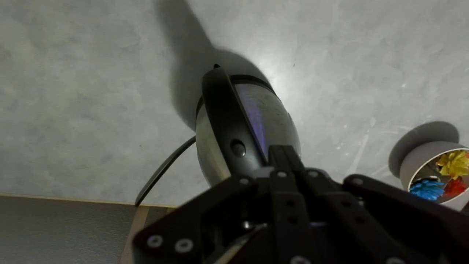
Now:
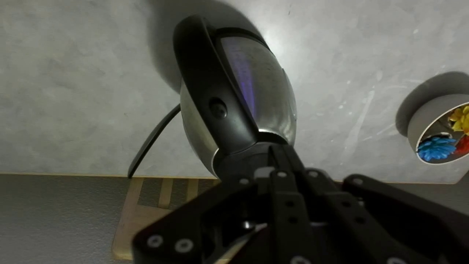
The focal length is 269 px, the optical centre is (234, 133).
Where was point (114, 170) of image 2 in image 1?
[123, 198]
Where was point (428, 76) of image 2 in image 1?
[416, 124]
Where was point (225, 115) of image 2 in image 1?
[243, 154]
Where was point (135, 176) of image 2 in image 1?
[142, 204]
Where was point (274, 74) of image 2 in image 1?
[282, 118]
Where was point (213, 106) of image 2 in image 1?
[234, 146]
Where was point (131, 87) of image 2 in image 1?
[149, 121]
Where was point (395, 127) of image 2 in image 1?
[388, 168]
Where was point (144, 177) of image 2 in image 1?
[150, 206]
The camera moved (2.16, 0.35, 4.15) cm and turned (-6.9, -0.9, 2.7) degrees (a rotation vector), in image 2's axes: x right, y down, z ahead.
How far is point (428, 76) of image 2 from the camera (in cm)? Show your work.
Same point in image 1: (416, 124)
Lens distortion: small
With the camera's turn undone = (416, 124) rotated by (6.9, 0.9, -2.7) degrees = (423, 82)
Parallax in y = 82 − 76 = 6 px, too small to triangulate
Depth ≈ 50.1 cm
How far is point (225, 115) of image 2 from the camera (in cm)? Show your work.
Same point in image 1: (243, 154)
Lens distortion: small
With the camera's turn undone = (243, 154) rotated by (6.9, 0.9, -2.7) degrees = (247, 121)
Parallax in x = 247 − 225 = 22 px
Pixels from centre = 247 − 234 = 13 px
Depth = (focal length × move right − pixels from centre × move ahead) / parallax = (269 × 2.16 − 13 × 4.15) / 22 = (581.04 − 53.95) / 22 = 527.09 / 22 = 24.0 cm
